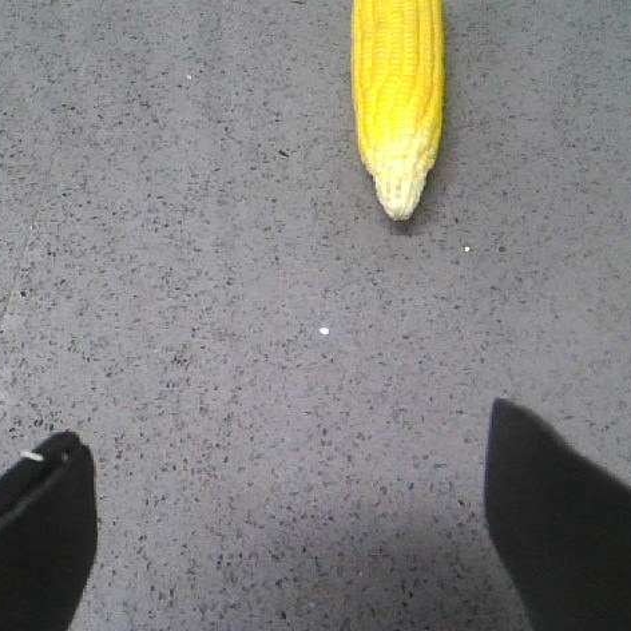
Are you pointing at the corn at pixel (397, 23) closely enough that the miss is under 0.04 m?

no

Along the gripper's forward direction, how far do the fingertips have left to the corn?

about 0.281 m

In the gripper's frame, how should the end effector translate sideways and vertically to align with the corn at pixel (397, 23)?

right by 0.056 m / up by 0.082 m

